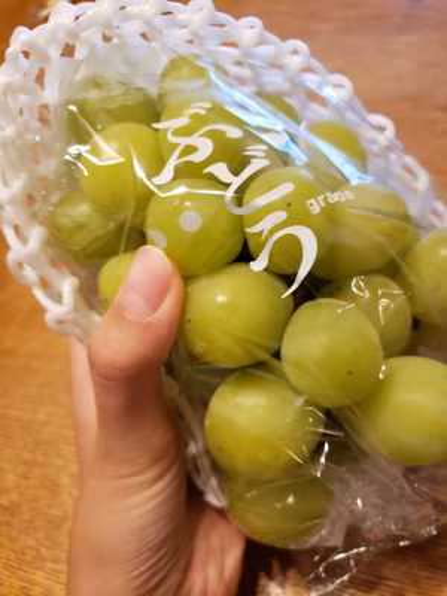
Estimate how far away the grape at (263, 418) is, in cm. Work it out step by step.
Endpoints: (203, 424), (324, 424)
Real span ≈ 2.8 cm
Span in the image = 324 − 203 = 121 px
Focal length ≈ 450 px
Distance from the camera = focal length × real span / span in the image = 450 × 2.8 / 121 = 10.4 cm
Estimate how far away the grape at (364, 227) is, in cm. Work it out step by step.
Endpoints: (313, 272), (402, 201)
Real span ≈ 3.3 cm
Span in the image = √((402 − 313)² + (272 − 201)²) = 114 px
Distance from the camera = focal length × real span / span in the image = 450 × 3.3 / 114 = 13.0 cm
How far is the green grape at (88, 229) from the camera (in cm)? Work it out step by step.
Endpoints: (56, 203), (122, 250)
Real span ≈ 2.8 cm
Span in the image = √((122 − 56)² + (250 − 203)²) = 81 px
Distance from the camera = focal length × real span / span in the image = 450 × 2.8 / 81 = 15.6 cm
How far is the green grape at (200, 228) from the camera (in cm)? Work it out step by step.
Endpoints: (144, 228), (243, 229)
Real span ≈ 2.7 cm
Span in the image = √((243 − 144)² + (229 − 228)²) = 99 px
Distance from the camera = focal length × real span / span in the image = 450 × 2.7 / 99 = 12.3 cm
